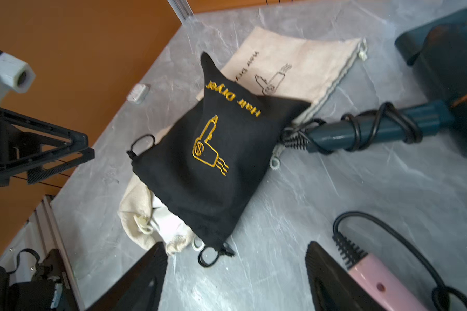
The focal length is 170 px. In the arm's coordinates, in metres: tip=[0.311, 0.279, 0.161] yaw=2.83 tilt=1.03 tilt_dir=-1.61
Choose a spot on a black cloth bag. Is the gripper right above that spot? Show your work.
Black cloth bag: pixel (203, 169)
Going straight down, the gripper lands at: (285, 254)
Gap right in the picture ≈ -0.084 m
Gap up in the picture ≈ 0.094 m
Picture right, in the arm's axes = (cos(yaw), sin(yaw)) = (cos(2.83), sin(2.83)) = (-0.952, 0.307)
Picture up, in the arm's axes = (-sin(yaw), cos(yaw)) = (-0.307, -0.952)
Move = gap right * picture right + gap up * picture up = -0.084 * (-0.952, 0.307) + 0.094 * (-0.307, -0.952) = (0.051, -0.115) m
Target = tip + move = (0.311, 0.279) + (0.051, -0.115) = (0.362, 0.164) m
Distance to move = sqrt(0.051^2 + (-0.115)^2) = 0.126 m
Lined up (within 0.02 m)? 0.126 >= 0.02, so no
